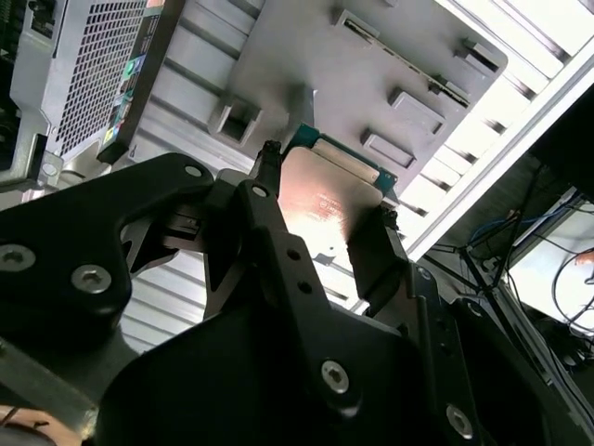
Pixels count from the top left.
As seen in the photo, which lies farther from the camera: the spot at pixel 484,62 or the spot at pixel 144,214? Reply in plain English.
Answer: Looks like the spot at pixel 484,62.
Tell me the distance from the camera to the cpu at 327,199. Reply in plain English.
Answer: 14.6 cm.
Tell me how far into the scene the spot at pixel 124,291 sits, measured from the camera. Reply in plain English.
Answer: Approximately 6.4 cm.
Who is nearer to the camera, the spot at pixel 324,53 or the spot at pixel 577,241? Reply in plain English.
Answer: That would be the spot at pixel 324,53.
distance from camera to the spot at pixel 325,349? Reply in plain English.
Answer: Its depth is about 6.6 cm.
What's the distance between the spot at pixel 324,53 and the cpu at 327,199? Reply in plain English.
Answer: Best guess: 23.8 cm.
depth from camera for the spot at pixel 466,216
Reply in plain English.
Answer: It's roughly 141.7 cm from the lens.
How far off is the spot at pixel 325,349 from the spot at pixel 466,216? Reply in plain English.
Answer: That's roughly 150.2 cm.
